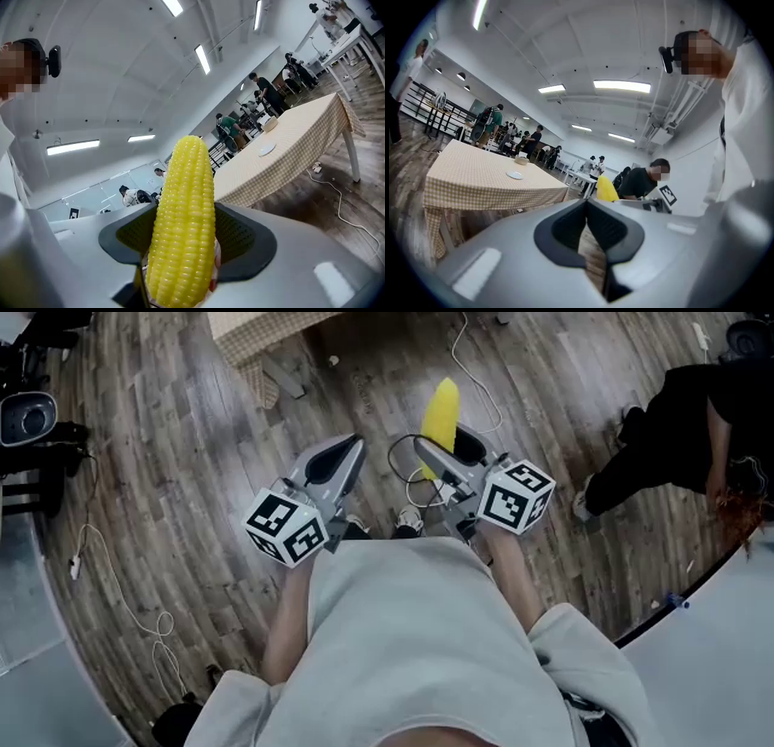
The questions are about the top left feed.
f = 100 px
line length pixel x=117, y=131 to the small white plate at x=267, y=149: 3.98m.
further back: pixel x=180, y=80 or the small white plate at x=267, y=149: Pixel x=180, y=80.
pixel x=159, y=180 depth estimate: 4.17m.
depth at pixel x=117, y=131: 3.02m.
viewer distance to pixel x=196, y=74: 3.58m.
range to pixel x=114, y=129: 2.85m.
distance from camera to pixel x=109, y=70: 1.54m.
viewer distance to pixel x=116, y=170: 3.01m.
